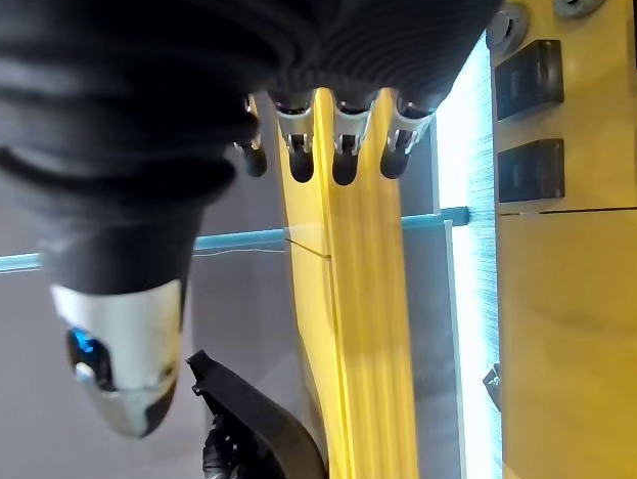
How much greater is the camera distance to pixel (388, 86) than to pixel (274, 41)?
Approximately 3 cm.
What's the camera's distance to pixel (161, 278)?
Approximately 7 cm.
What's the depth of pixel (79, 308) in this frame?
Approximately 7 cm.
Pixel (275, 37) is how far from the camera?
Approximately 7 cm.
Tell me the distance from the viewpoint to pixel (208, 220).
Approximately 82 cm.
What's the depth of pixel (147, 420) in this frame?
Approximately 9 cm.
If I drew a straight line from pixel (388, 86) to pixel (208, 220), how long would it be?
Approximately 79 cm.
